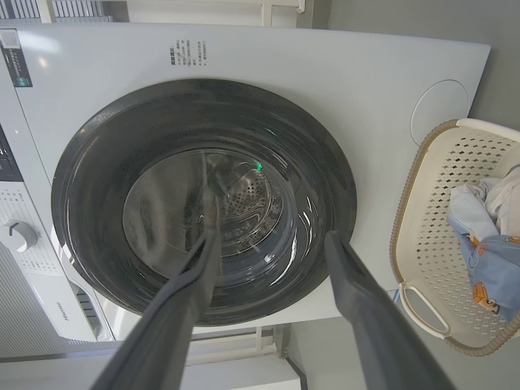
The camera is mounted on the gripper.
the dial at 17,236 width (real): 53 millimetres
